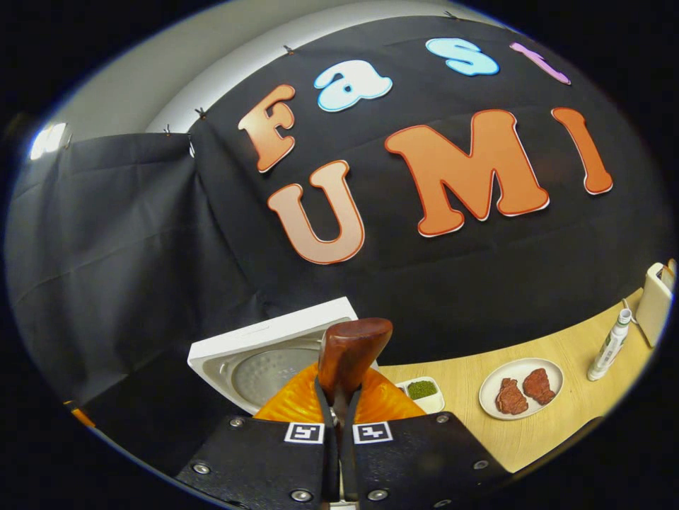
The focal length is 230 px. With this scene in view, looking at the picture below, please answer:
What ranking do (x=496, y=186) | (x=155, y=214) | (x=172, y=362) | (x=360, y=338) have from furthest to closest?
(x=155, y=214) > (x=172, y=362) > (x=496, y=186) > (x=360, y=338)

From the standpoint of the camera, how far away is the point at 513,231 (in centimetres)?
43.2

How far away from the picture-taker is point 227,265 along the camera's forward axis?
2.865 ft

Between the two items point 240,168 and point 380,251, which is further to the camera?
point 240,168

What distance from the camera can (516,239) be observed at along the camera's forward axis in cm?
43.3

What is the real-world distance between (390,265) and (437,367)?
14.23 inches

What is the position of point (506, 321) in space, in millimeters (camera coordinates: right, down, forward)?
(490, 215, 497)

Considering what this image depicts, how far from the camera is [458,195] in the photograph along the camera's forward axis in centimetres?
47.3

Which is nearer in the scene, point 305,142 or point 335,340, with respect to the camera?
point 335,340

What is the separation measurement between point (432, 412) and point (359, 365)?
46.4 centimetres

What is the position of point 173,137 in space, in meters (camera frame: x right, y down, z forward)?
(-0.849, -0.699, 0.765)

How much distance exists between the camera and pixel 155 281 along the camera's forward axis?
0.568 m

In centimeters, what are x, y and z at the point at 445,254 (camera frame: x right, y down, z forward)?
(27.4, -0.2, 53.4)

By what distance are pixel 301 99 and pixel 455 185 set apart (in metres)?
0.568

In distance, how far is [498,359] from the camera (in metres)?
0.419

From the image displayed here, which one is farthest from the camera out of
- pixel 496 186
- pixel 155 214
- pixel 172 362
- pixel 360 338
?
pixel 155 214

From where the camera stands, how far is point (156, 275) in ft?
1.899

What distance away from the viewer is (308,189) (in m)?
0.666

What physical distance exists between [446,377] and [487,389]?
14.0 centimetres

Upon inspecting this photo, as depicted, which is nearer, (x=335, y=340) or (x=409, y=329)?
(x=335, y=340)

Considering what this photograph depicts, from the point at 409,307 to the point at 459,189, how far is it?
39.6 centimetres

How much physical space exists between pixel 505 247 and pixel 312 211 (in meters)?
0.565

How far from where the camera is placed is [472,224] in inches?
18.94
